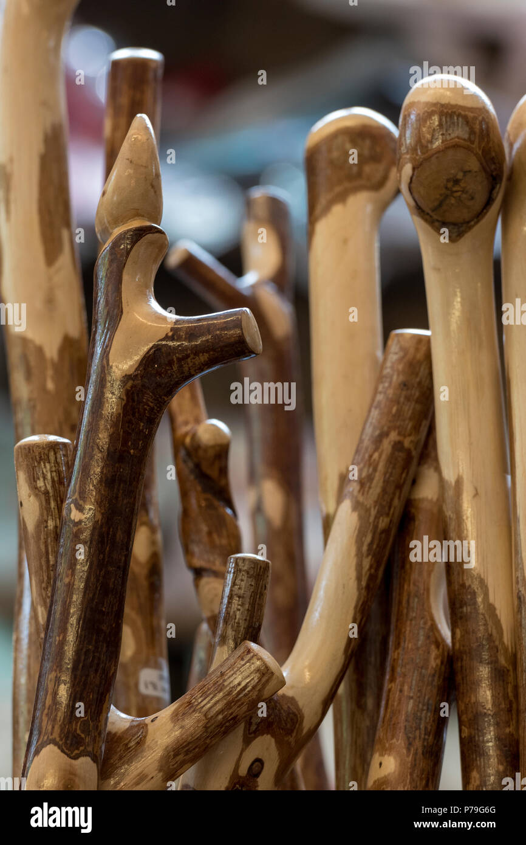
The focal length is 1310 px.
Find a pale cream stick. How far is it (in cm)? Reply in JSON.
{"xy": [469, 400], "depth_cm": 51.7}
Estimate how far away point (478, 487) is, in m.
0.514
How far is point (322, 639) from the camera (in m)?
0.512
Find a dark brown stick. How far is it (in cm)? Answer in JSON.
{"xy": [116, 461], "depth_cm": 45.8}
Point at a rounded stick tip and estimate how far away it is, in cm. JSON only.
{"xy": [450, 154], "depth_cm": 48.8}
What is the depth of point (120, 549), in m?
0.458
